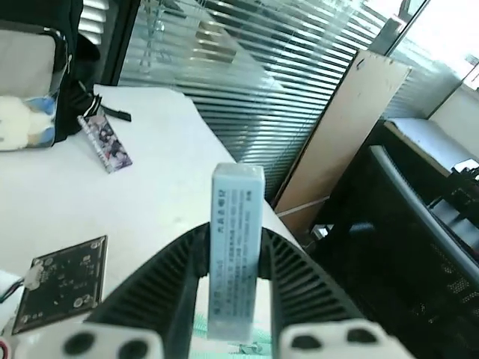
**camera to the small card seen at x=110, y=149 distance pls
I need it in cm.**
Approx. 57.8 cm

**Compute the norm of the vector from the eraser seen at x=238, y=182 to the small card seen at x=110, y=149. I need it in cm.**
Approx. 52.2 cm

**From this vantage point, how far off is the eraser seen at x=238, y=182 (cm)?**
Approx. 11.2 cm

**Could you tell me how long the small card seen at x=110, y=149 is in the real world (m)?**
Approx. 0.106 m

